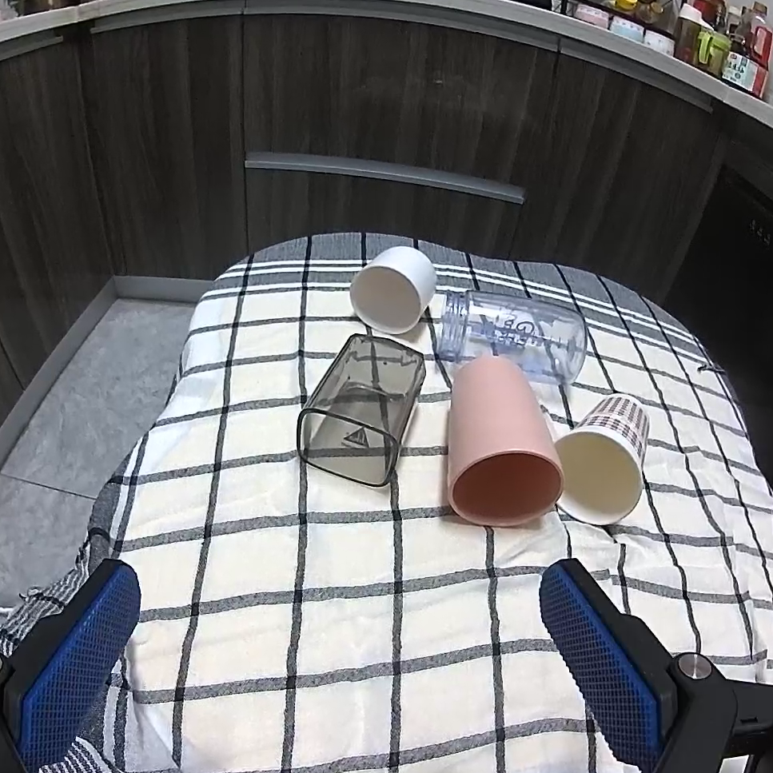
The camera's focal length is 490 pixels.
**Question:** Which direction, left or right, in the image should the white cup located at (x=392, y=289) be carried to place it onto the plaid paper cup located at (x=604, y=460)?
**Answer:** right

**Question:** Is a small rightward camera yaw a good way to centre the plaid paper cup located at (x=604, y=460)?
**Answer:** yes

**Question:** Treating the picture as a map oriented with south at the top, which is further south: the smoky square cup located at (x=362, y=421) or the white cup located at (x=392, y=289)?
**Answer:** the white cup

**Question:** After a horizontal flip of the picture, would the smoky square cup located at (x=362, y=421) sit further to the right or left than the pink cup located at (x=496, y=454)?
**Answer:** right

